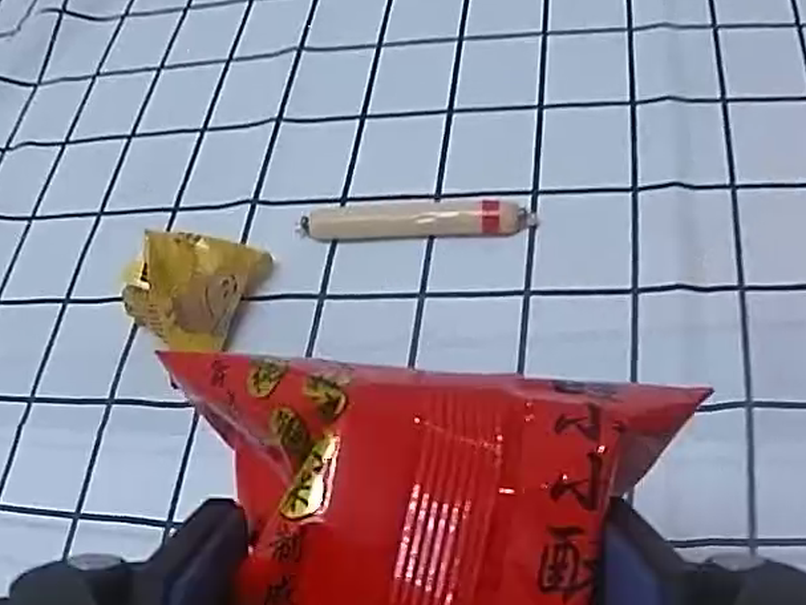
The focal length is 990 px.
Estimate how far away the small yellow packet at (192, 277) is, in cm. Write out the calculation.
Physical size ≈ 4.3 cm
Edge pixels: (156, 337), (216, 238)
Size in pixels = √((216 − 156)² + (337 − 238)²) = 116 px
Distance from the camera = focal length × physical size ÷ size in pixels = 990 × 4.3 ÷ 116 = 36.7 cm
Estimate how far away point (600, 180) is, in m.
0.381
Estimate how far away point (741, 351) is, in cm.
32.3
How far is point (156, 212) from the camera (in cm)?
42.2
